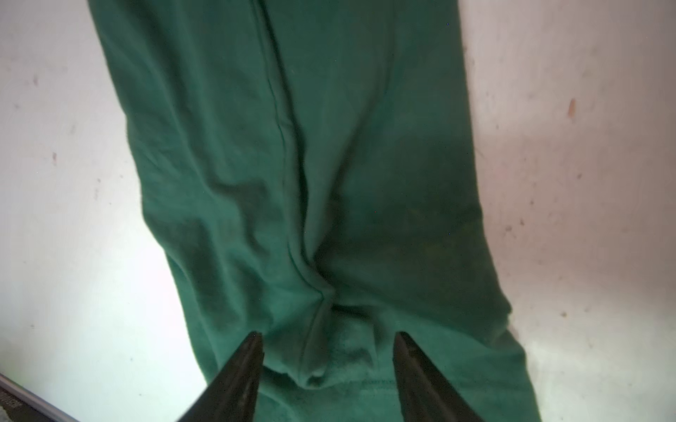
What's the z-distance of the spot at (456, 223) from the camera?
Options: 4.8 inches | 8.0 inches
4.8 inches
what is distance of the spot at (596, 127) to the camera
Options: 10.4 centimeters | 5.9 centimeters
10.4 centimeters
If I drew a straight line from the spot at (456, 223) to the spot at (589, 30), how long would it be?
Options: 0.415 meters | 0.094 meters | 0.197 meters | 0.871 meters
0.094 meters
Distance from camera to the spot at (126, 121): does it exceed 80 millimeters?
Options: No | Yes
Yes
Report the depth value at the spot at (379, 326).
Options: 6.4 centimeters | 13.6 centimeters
13.6 centimeters
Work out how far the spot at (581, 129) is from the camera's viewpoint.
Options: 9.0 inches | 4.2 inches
4.2 inches
